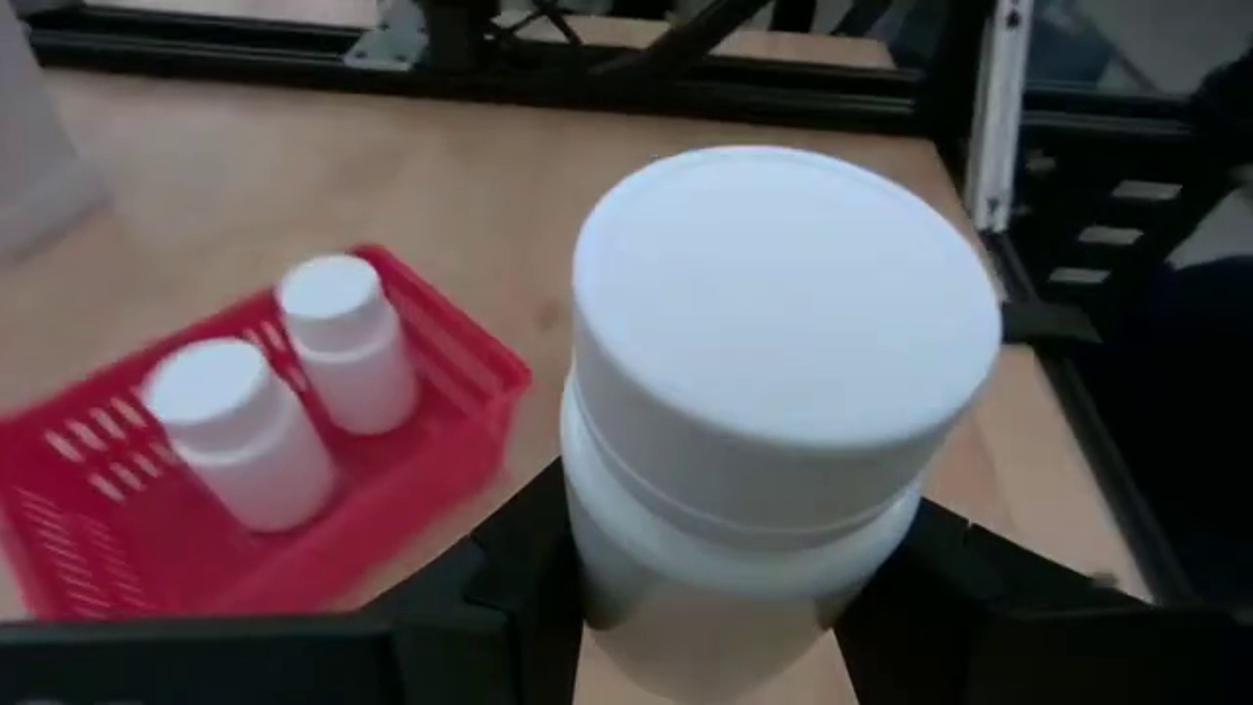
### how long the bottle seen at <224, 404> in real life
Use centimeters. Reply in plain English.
Roughly 7.7 cm at its longest.

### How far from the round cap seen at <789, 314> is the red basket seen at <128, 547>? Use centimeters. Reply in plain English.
It's about 28.3 cm.

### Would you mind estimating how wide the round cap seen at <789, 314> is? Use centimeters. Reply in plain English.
I'd say 3.2 cm.

